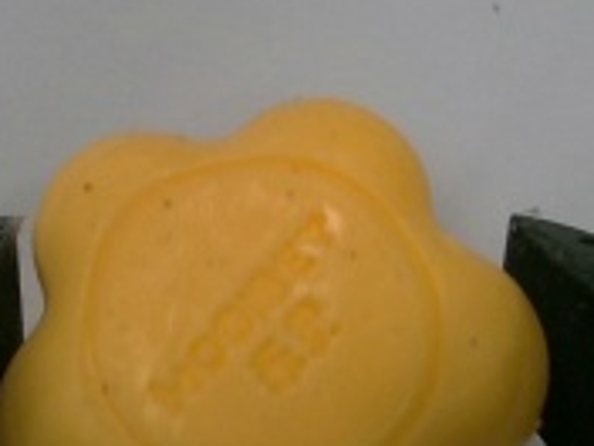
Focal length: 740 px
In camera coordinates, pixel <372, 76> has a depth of 5.3in.
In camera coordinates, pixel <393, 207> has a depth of 3.2in.
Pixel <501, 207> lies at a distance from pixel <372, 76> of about 1.3in.
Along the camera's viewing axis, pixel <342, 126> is 3.5in out.
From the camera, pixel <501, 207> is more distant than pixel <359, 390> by 2.4in.
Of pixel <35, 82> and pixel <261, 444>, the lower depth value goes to pixel <261, 444>.
